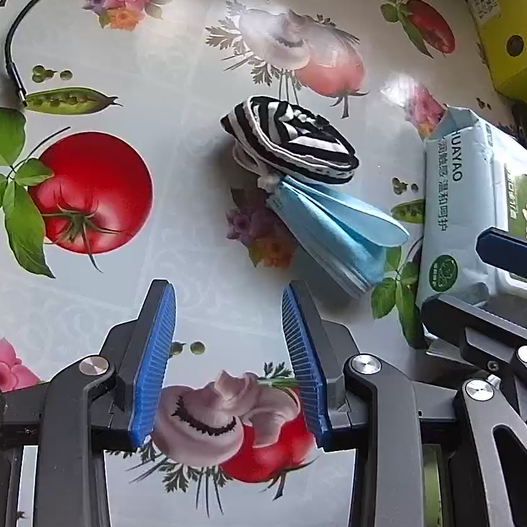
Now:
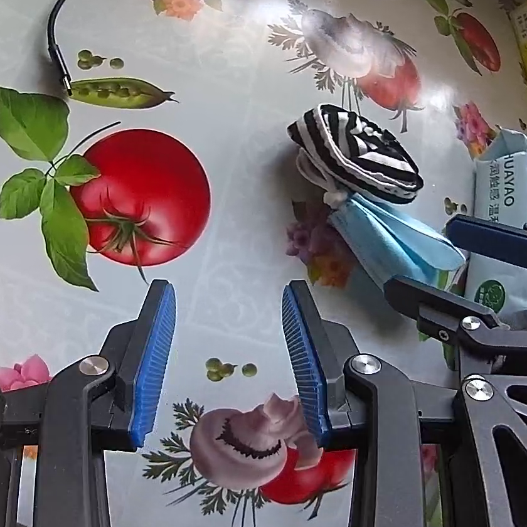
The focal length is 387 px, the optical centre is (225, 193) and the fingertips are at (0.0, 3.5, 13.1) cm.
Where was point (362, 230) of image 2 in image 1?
[296, 211]
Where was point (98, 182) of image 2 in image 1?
[51, 181]
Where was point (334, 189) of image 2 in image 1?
[267, 173]
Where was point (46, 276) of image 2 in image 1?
[9, 267]
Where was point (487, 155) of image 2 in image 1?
[436, 134]
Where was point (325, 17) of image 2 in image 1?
[263, 15]
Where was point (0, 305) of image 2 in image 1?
out of view
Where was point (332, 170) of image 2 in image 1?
[263, 156]
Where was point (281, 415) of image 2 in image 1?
[233, 392]
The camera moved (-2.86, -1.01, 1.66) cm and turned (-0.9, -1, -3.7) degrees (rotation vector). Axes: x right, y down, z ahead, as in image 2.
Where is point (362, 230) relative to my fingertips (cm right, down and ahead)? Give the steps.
Match in image 1: (296, 211)
Lens distortion: too large to triangulate
Estimated depth ≈ 18.8 cm
Right of the camera ≈ 7.0 cm
Down from the camera ≈ 1.9 cm
Offset = (right, down, depth) − fingertips = (7.0, 1.9, 18.8) − (0.0, 3.5, 13.1) = (7.0, -1.6, 5.7) cm
Between the fingers? no
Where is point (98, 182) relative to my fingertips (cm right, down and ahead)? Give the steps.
Match in image 1: (51, 181)
Lens distortion: too large to triangulate
Estimated depth ≈ 18.1 cm
Right of the camera ≈ -6.2 cm
Down from the camera ≈ -0.6 cm
Offset = (right, down, depth) − fingertips = (-6.2, -0.6, 18.1) − (0.0, 3.5, 13.1) = (-6.2, -4.1, 5.0) cm
Between the fingers? no
